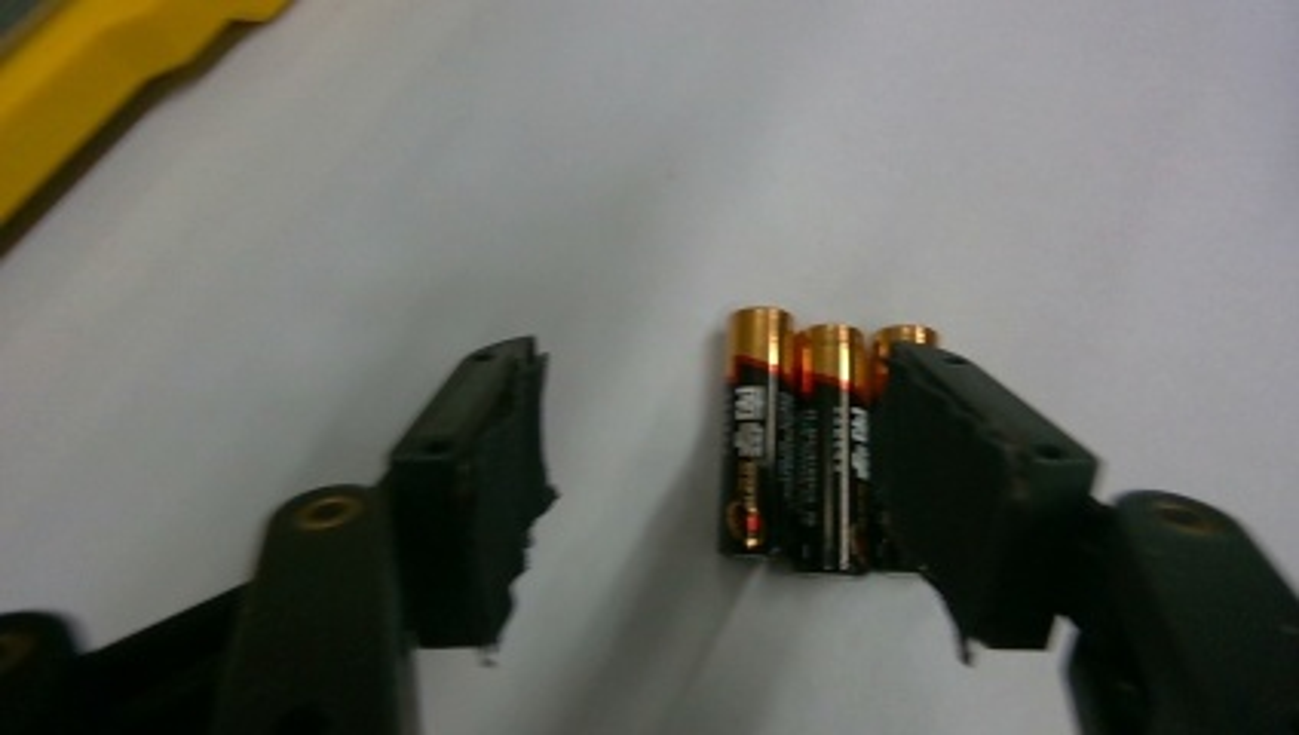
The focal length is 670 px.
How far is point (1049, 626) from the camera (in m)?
0.074
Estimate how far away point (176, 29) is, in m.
0.148
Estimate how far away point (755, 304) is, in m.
0.149
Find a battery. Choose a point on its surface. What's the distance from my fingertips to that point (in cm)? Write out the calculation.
Where the fingertips would meet: at (706, 412), depth ≈ 11.4 cm
Battery: at (761, 332), depth ≈ 13.6 cm
Ahead = object depth - fingertip depth = 13.6 - 11.4 = 2.2 cm
Right of the fingertips ≈ 1.3 cm
Down from the fingertips ≈ -1.5 cm
Straight-line distance = √(ahead² + right² + down²) = √(2.2² + 1.3² + (-1.5)²) = 3.0 cm
